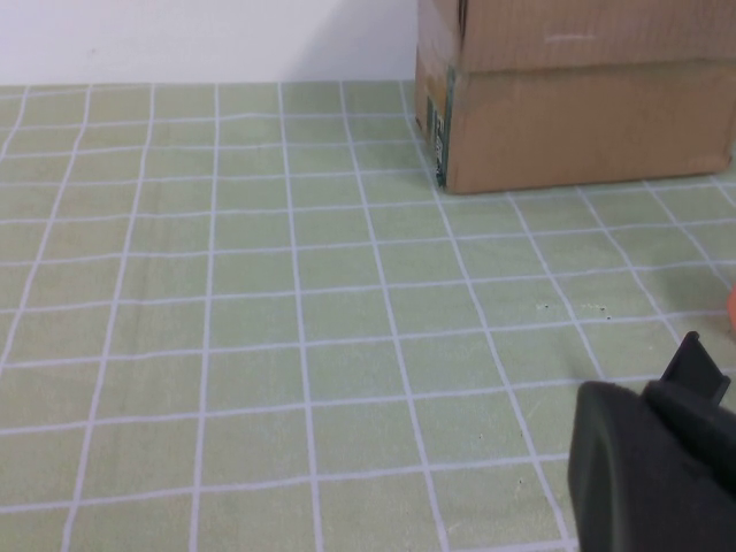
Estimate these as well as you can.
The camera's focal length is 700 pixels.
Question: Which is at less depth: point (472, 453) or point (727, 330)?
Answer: Point (472, 453)

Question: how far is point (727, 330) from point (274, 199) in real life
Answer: 27.8 centimeters

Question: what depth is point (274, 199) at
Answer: 45.9 centimeters

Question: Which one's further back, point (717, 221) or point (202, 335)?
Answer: Point (717, 221)

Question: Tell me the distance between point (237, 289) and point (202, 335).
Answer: 3.9 centimeters

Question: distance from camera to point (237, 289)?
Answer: 39.2 centimeters

